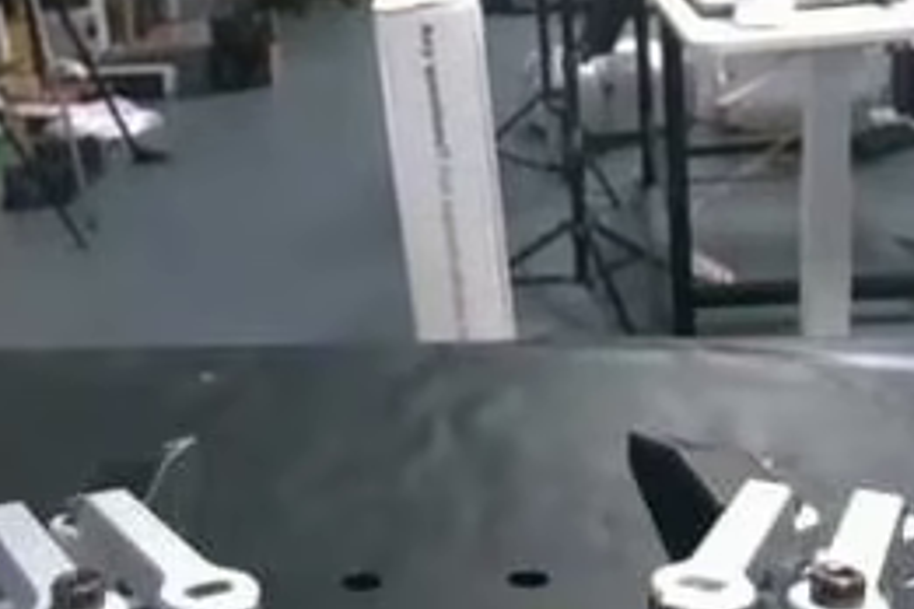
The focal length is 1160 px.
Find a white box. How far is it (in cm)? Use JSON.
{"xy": [432, 43], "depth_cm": 121.6}
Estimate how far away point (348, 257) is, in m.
3.133
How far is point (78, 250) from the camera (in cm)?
344.8
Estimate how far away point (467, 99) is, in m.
1.231
